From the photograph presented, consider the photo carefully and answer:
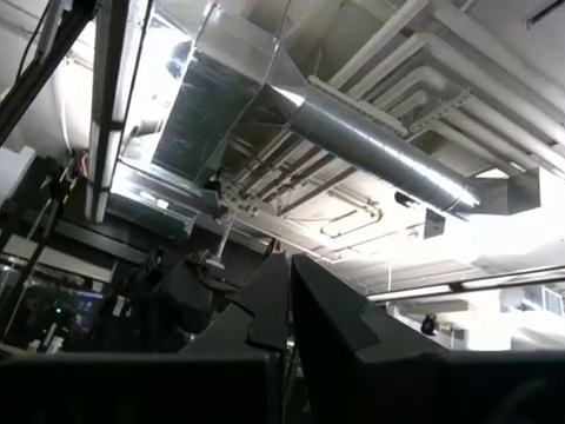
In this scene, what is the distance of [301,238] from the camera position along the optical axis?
12.953ft

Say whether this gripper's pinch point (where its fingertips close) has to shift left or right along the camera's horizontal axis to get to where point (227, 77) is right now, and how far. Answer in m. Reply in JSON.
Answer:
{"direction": "left", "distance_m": 0.279}

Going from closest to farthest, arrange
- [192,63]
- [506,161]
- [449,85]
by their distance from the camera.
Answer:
[192,63]
[449,85]
[506,161]

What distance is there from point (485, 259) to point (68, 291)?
3733 mm

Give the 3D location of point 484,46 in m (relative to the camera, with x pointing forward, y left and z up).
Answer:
(1.779, -0.911, 0.748)

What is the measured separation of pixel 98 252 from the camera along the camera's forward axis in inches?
158.55

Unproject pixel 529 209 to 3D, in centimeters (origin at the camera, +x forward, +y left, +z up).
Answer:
(224.2, -139.2, 1.7)

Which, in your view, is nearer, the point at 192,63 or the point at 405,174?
the point at 192,63

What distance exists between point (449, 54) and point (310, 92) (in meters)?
0.680

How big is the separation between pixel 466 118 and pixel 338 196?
3.988 ft

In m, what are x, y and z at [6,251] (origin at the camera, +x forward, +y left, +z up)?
(3.483, 2.627, -0.376)

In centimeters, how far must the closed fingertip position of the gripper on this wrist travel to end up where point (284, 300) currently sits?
3.3

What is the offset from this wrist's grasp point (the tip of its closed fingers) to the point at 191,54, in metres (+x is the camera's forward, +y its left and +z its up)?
(1.748, 0.453, 0.789)

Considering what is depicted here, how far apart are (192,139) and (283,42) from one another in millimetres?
822

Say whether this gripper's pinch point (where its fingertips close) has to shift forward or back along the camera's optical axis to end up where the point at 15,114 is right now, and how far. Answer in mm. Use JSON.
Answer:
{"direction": "forward", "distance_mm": 555}

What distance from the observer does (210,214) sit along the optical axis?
3985 mm

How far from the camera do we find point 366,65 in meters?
2.078

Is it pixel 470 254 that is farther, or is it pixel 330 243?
pixel 330 243

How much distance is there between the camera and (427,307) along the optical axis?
4126 mm

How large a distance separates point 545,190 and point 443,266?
1.488 m

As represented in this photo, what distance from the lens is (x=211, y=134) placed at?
2356 millimetres

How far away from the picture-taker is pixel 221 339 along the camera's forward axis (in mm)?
61

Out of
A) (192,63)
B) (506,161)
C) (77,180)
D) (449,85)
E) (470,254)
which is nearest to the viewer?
(192,63)

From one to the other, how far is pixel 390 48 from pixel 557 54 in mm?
740

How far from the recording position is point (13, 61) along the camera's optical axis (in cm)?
258.7

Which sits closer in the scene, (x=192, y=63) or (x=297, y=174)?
(x=192, y=63)

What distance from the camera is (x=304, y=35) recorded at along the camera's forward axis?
205.3 cm
